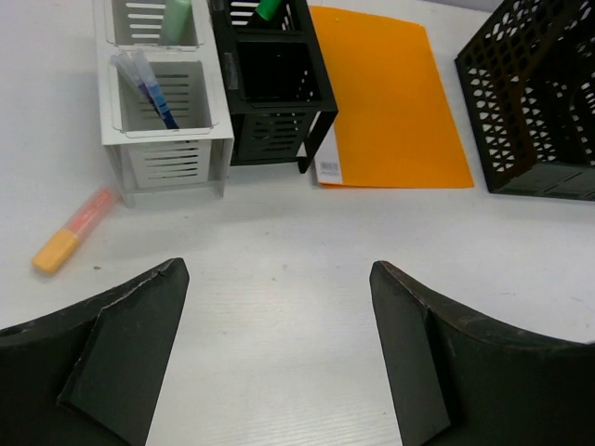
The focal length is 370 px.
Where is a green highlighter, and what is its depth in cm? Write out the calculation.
Location: (174, 18)
Opposite edges: (163, 19), (186, 24)
Size in pixels = √((186 − 163)² + (24 − 19)²) = 24 px
Physical size ≈ 2.3 cm
Depth = focal length × physical size / size in pixels = 370 × 2.3 / 24 = 35.5 cm
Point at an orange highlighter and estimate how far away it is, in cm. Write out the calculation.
Location: (84, 222)
Opposite edges: (40, 269), (112, 191)
Size in pixels = √((112 − 40)² + (269 − 191)²) = 106 px
Physical size ≈ 10.6 cm
Depth = focal length × physical size / size in pixels = 370 × 10.6 / 106 = 37.0 cm
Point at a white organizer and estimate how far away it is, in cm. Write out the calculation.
Location: (153, 158)
Opposite edges: (99, 103), (224, 95)
Size in pixels = √((224 − 99)² + (103 − 95)²) = 125 px
Physical size ≈ 10.6 cm
Depth = focal length × physical size / size in pixels = 370 × 10.6 / 125 = 31.4 cm
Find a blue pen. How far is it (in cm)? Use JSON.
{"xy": [147, 74], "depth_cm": 32.0}
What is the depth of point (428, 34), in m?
0.634
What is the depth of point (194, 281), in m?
0.396
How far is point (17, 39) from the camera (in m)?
0.449
